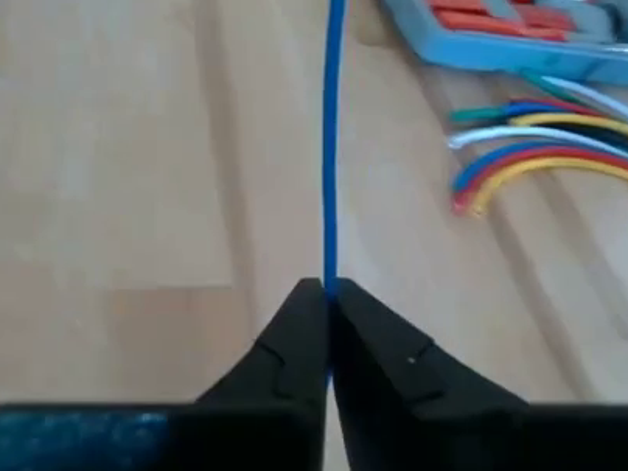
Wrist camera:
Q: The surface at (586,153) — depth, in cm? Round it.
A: approx. 27 centimetres
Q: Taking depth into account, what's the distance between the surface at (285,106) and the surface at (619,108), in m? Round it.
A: approx. 0.22 metres
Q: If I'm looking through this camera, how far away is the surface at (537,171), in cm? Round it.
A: approx. 26 centimetres
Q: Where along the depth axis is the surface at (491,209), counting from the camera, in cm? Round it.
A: approx. 23 centimetres
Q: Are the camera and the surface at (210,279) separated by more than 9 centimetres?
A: yes
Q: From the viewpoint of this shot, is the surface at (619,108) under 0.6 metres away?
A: yes
